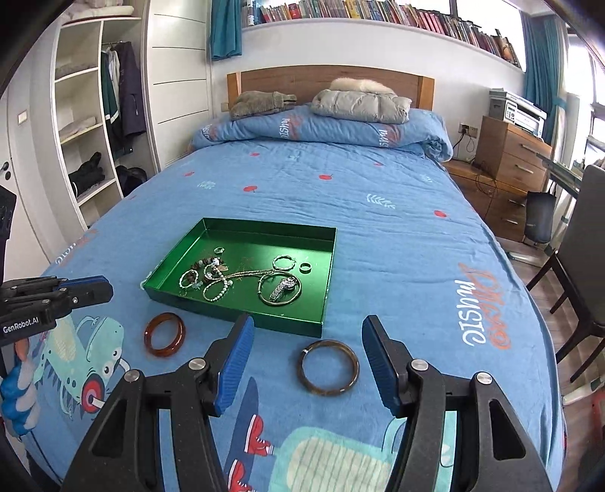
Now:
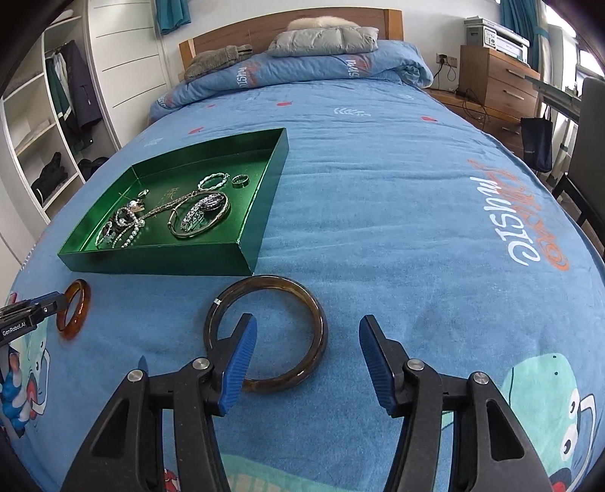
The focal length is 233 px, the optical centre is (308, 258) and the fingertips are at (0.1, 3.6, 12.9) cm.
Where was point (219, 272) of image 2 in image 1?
[299, 333]
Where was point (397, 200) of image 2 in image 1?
[404, 301]
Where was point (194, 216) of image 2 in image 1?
[279, 292]
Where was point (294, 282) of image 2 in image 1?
[346, 345]
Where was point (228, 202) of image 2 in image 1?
[300, 285]
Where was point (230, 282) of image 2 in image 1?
[310, 341]
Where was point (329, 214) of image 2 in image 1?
[363, 306]
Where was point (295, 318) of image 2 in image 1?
[343, 363]
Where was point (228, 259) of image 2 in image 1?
[311, 330]
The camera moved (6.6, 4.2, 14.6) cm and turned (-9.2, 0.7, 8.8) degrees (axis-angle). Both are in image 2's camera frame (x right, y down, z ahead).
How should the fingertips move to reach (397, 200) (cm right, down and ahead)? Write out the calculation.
Match in image 1: (404, 301)
Lens distortion: too large to triangulate
Depth by eye ≈ 20.6 cm
Right of the camera ≈ 8.5 cm
Down from the camera ≈ -5.5 cm
From the fingertips = (right, down, depth) − fingertips = (8.5, -5.5, 20.6) − (0.1, 3.6, 12.9) = (8.4, -9.1, 7.7) cm
Would the fingertips close on that exact spot? no
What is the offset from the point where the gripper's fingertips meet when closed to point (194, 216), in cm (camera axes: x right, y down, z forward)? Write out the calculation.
Match in image 1: (279, 292)
Lens distortion: too large to triangulate
Depth by eye ≈ 20.3 cm
Right of the camera ≈ -11.0 cm
Down from the camera ≈ -4.0 cm
From the fingertips = (right, down, depth) − fingertips = (-11.0, -4.0, 20.3) − (0.1, 3.6, 12.9) = (-11.1, -7.6, 7.4) cm
Would the fingertips close on that exact spot? no
